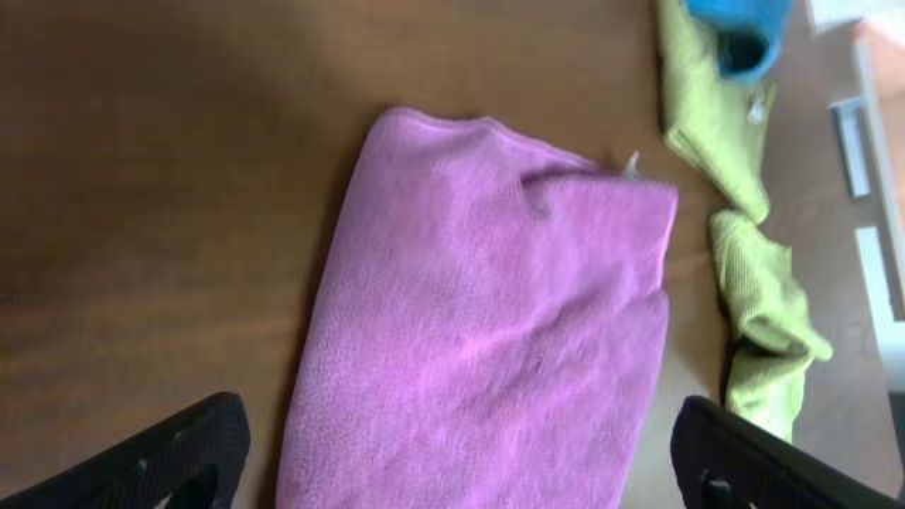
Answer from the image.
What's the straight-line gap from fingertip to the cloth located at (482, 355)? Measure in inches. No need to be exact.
roughly 5 inches
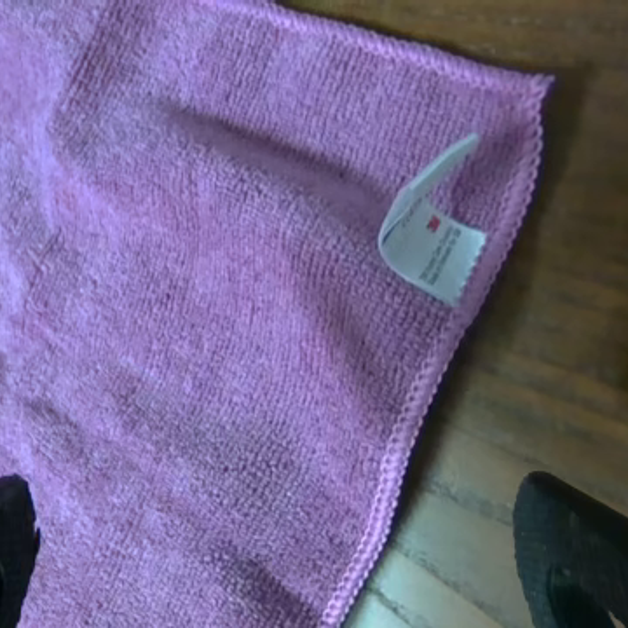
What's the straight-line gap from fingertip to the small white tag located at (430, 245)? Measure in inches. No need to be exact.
roughly 3 inches
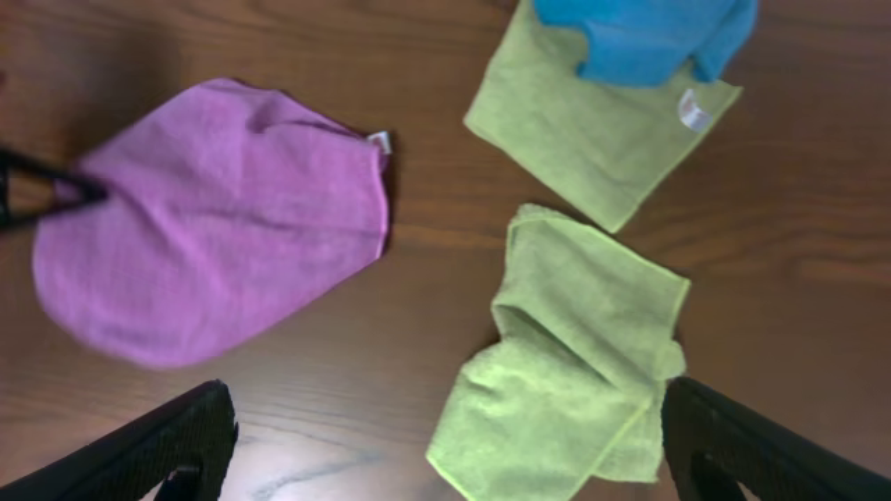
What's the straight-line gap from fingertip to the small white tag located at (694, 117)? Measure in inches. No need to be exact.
roughly 16 inches
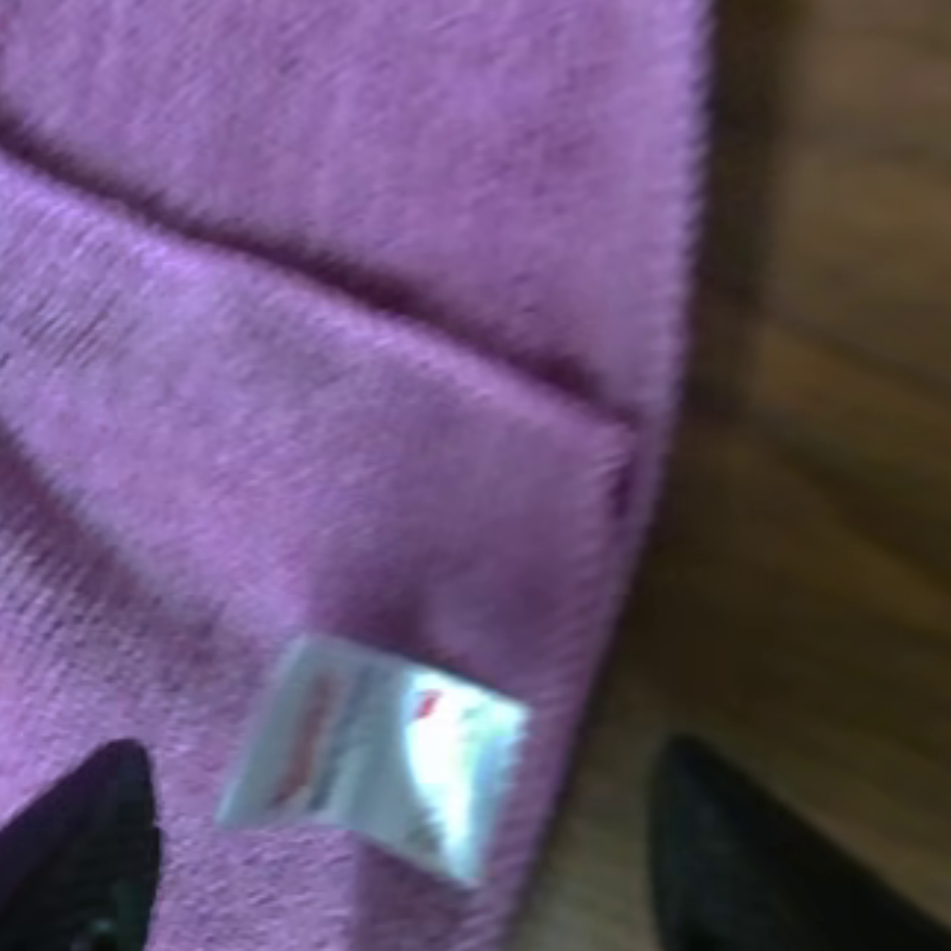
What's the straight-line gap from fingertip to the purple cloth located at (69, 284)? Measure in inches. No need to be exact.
roughly 3 inches
